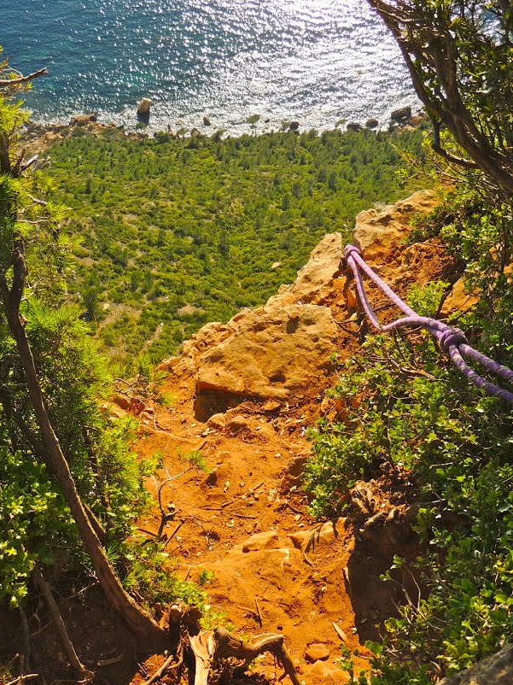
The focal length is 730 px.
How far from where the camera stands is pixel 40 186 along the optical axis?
340 cm

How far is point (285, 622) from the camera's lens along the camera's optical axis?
4.57 m

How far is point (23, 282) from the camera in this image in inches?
125

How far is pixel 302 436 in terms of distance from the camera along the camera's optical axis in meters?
6.78

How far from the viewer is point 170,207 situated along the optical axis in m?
26.9

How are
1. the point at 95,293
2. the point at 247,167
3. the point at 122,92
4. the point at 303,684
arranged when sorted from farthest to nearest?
the point at 122,92 > the point at 247,167 > the point at 95,293 > the point at 303,684

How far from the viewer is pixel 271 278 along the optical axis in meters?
20.6

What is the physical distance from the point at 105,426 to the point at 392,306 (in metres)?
3.50

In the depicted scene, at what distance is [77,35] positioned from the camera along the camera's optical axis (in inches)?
1545

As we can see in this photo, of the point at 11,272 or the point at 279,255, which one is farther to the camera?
the point at 279,255

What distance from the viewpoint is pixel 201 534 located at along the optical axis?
19.1 ft

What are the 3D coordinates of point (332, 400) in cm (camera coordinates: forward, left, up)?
(663, -69, -52)

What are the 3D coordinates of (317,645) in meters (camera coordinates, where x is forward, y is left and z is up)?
(4.35, -0.35, -1.76)

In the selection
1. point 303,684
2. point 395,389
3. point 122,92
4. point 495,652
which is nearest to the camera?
point 495,652

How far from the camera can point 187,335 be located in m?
17.1

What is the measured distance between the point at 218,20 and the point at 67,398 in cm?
3996

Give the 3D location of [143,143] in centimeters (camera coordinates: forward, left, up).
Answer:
(3394, 529, 932)

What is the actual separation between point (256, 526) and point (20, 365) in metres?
2.87

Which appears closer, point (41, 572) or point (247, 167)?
point (41, 572)

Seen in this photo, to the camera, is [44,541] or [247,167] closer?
[44,541]

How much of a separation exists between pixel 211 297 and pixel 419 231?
1244 centimetres

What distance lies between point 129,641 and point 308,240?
19.7 metres

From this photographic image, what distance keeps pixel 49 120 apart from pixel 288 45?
12.9m
